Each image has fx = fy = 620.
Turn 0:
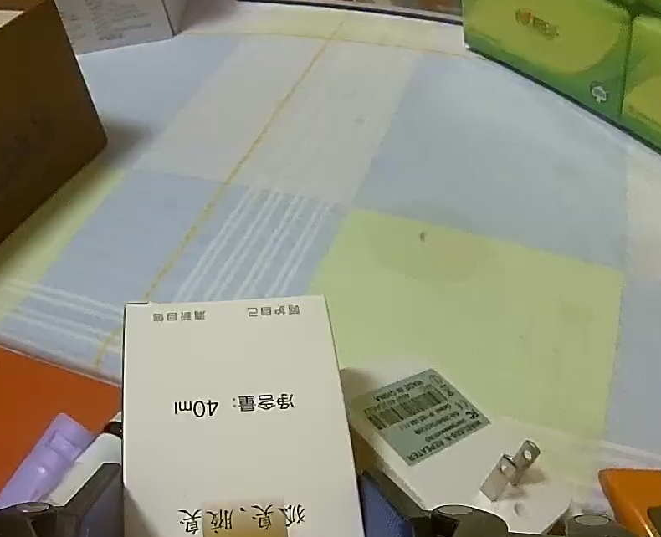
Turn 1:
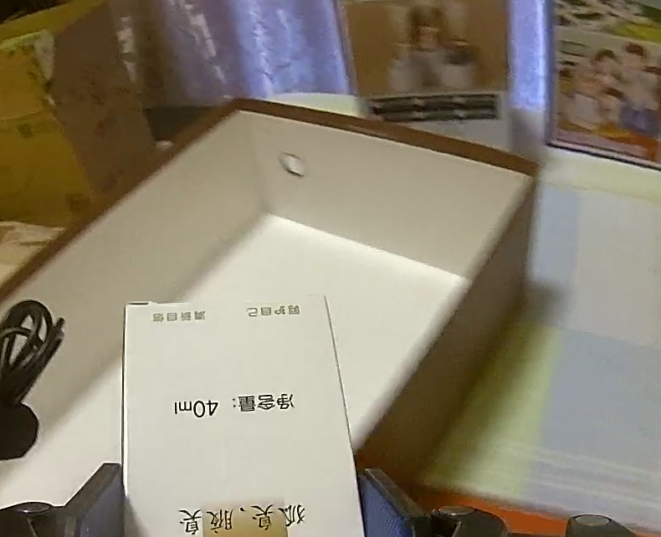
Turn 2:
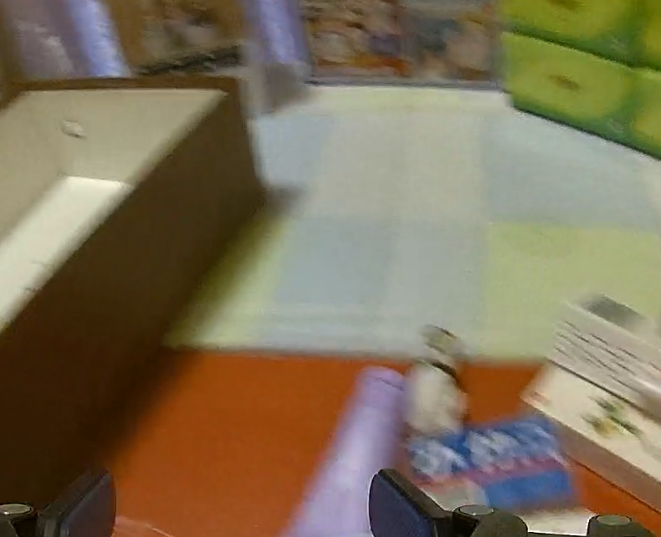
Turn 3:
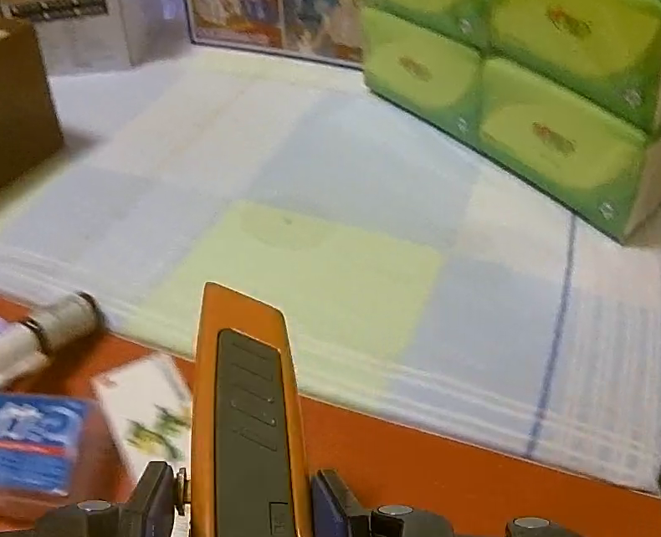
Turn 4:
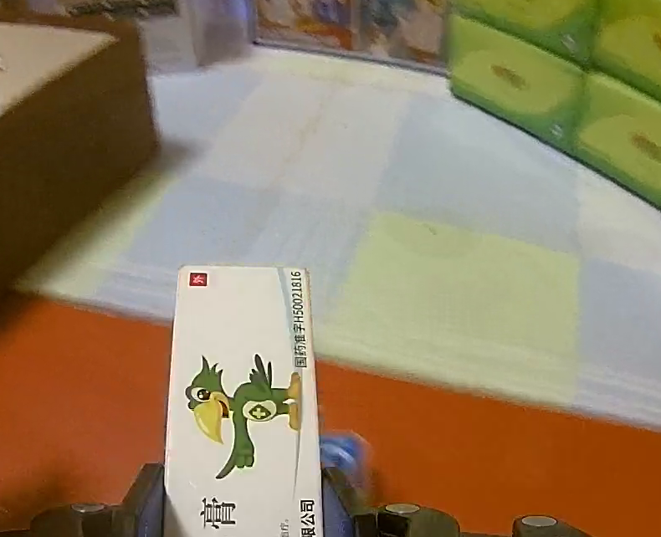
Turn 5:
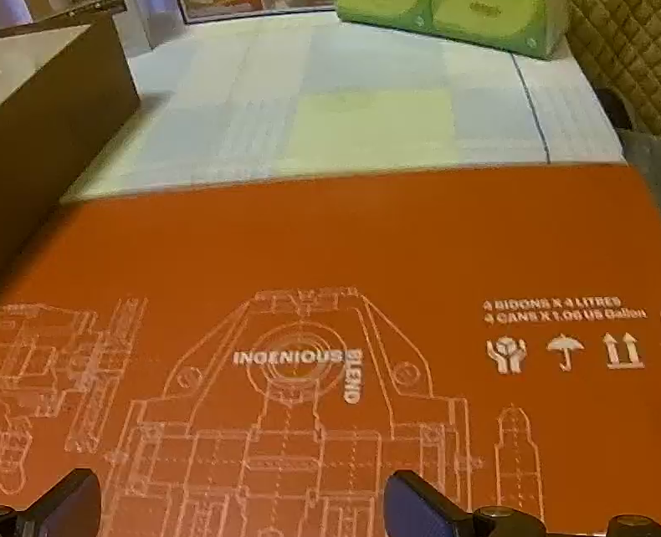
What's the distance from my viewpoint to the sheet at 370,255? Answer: Depth: 43.6 cm.
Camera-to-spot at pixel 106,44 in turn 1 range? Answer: Looks like 113.2 cm.
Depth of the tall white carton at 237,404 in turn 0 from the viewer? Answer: Looks like 14.2 cm.
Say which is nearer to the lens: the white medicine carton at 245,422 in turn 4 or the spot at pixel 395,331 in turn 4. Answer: The white medicine carton at 245,422 in turn 4 is nearer the lens.
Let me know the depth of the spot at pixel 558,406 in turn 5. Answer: Approximately 32.9 cm.
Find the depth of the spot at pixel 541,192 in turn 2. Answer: 49.3 cm from the camera.
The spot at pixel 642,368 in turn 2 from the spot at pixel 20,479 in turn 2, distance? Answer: roughly 34.4 cm
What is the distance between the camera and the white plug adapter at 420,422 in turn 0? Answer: 20.0 cm, roughly.
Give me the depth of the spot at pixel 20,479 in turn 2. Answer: That's 30.1 cm.
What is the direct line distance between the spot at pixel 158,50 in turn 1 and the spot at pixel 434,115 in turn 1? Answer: approx 143.2 cm
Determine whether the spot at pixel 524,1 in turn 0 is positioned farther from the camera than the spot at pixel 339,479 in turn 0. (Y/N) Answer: Y
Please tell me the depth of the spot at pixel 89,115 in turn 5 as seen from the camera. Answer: About 56.8 cm.
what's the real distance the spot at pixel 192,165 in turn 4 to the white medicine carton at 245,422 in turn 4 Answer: About 37.4 cm, straight-line.
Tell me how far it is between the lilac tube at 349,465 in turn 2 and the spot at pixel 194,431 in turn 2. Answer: They're about 10.4 cm apart.
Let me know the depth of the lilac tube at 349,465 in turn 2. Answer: About 31.3 cm.
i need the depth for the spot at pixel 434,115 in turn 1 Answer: Depth: 51.5 cm.
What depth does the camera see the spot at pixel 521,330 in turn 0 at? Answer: The spot at pixel 521,330 in turn 0 sits about 27.3 cm away.
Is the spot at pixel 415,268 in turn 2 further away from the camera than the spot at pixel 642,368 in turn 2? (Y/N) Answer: Y
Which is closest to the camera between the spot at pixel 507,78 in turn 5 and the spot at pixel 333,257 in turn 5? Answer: I'd say the spot at pixel 333,257 in turn 5.
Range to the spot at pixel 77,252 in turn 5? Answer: Roughly 48.9 cm.
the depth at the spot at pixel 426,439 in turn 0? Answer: Approximately 19.3 cm.
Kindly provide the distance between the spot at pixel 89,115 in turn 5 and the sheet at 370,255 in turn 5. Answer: 32.6 cm
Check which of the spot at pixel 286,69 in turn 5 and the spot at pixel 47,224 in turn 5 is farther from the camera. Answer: My answer is the spot at pixel 286,69 in turn 5.
